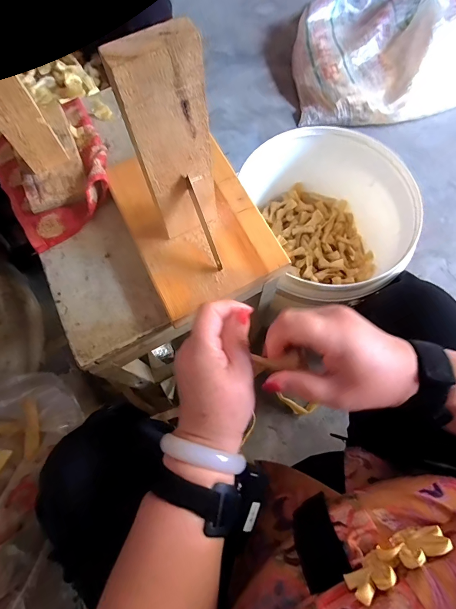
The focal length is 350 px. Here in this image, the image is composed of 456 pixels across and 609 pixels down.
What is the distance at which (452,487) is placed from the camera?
10.33 inches

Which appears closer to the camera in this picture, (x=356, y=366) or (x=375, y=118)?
(x=356, y=366)

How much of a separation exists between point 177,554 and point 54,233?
1.162 feet

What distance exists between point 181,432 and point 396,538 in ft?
0.53

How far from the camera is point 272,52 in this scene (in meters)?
1.13

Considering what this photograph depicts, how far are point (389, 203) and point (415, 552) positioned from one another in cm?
55.5

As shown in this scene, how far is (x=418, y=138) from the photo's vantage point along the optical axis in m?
1.01

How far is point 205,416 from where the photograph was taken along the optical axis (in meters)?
0.27

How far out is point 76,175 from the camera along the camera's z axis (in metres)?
0.42

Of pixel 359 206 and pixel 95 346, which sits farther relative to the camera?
pixel 359 206

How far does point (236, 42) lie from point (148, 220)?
1116 millimetres

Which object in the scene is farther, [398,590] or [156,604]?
[156,604]

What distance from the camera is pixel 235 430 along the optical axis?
27.6 centimetres

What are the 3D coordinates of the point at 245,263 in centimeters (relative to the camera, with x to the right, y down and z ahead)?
(1.8, -4.3, 36.5)

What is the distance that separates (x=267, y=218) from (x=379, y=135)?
55.4cm

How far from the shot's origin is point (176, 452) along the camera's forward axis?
0.27 m

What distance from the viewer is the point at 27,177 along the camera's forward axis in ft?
1.37

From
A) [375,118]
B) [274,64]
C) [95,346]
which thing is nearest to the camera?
[95,346]

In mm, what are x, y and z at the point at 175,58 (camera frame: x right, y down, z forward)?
(-32, -149, 209)

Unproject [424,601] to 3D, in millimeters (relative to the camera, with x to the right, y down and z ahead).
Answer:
(97, 147, 171)

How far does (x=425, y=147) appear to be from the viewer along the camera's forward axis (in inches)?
39.24

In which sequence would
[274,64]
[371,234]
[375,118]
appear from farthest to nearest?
[274,64], [375,118], [371,234]

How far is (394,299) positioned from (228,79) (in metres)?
1.03
